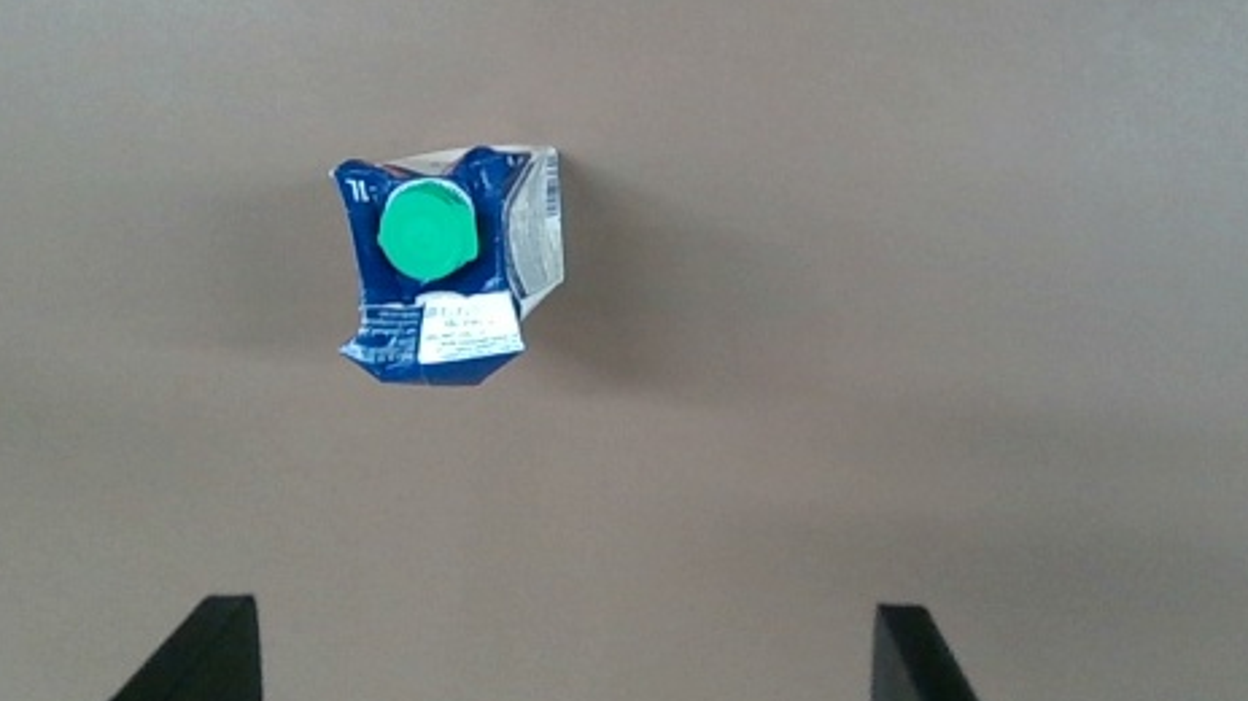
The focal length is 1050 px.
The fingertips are 38.9cm off the table.
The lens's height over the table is 54.5cm.
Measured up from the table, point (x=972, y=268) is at 0.0cm.
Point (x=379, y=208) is 19.3cm above the table.
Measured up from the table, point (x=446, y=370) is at 19.6cm.
